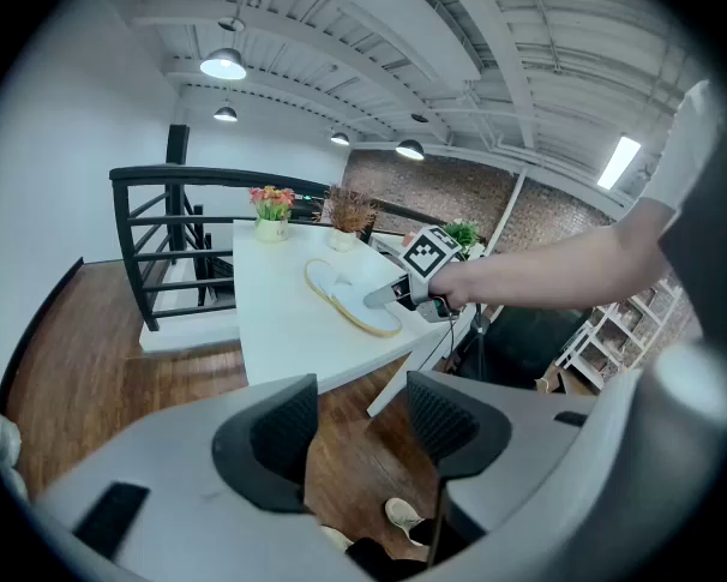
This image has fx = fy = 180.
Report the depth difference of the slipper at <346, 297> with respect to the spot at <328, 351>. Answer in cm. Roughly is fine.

about 11 centimetres

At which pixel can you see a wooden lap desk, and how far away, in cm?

I can't answer that: there isn't a wooden lap desk in the photo.

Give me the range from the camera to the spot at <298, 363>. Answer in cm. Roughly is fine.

about 27 centimetres

